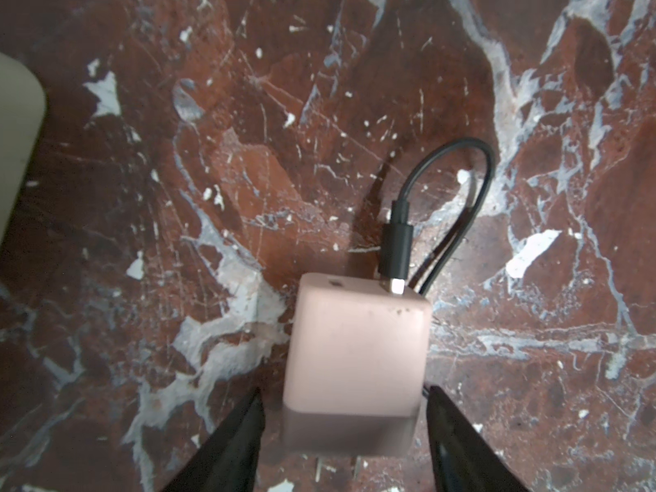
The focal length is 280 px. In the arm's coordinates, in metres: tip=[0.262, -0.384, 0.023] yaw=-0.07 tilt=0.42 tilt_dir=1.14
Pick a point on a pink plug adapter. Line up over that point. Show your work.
Pink plug adapter: at (359, 342)
Spot straight below the gripper: (342, 400)
Error right in the picture ≈ 0.002 m
Error up in the picture ≈ 0.025 m
Picture right, in the arm's axes = (cos(yaw), sin(yaw)) = (cos(-0.07), sin(-0.07)) = (0.998, -0.070)
Picture up, in the arm's axes = (-sin(yaw), cos(yaw)) = (0.070, 0.998)
Move = error right × picture right + error up × picture up = 0.002 × (0.998, -0.070) + 0.025 × (0.070, 0.998) = (0.004, 0.025) m
Target = tip + move = (0.262, -0.384) + (0.004, 0.025) = (0.266, -0.359) m
Length of the move = √(0.004² + 0.025²) = 0.025 m
Already lined up (within 0.02 m)? 0.025 ≥ 0.02, so no
